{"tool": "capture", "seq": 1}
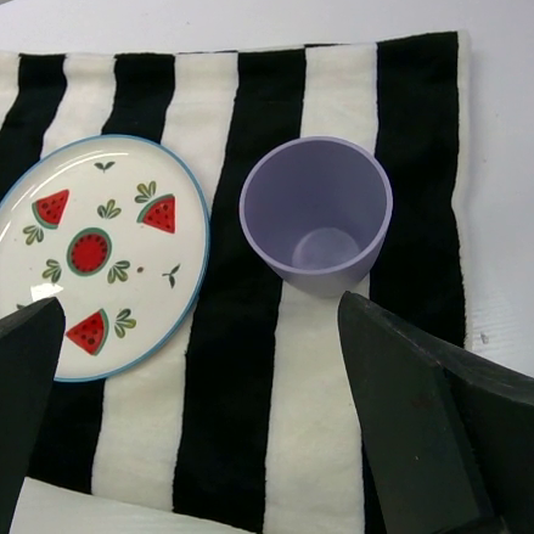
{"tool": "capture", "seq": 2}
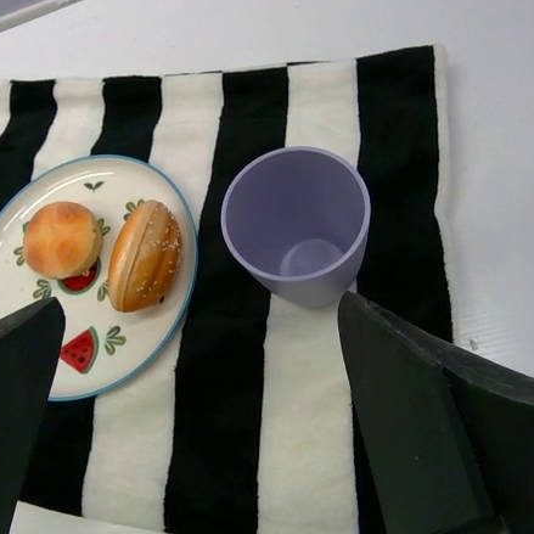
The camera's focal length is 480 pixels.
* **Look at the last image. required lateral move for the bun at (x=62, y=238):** Left.
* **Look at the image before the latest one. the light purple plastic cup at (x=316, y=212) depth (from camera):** 33 cm.
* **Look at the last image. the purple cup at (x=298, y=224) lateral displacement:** Right: 6 cm.
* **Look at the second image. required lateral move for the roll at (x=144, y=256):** Left.
